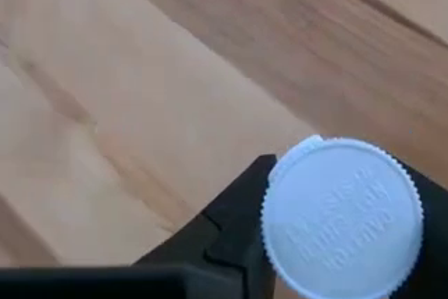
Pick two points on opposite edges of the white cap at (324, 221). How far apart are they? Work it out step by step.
Physical span ≈ 2.6 cm
Endpoints: (262, 214), (422, 232)
Apparent span = √((422 - 262)² + (232 - 214)²) = 161 px
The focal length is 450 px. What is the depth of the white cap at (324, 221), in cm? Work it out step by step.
Distance = focal length × physical span / apparent span = 450 × 2.6 / 161 = 7.3 cm
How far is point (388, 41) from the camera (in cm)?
14.0
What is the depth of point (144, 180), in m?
0.151
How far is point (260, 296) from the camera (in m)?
0.075
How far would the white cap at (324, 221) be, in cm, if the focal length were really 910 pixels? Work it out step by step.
Distance = focal length × physical span / apparent span = 910 × 2.6 / 161 = 14.7 cm
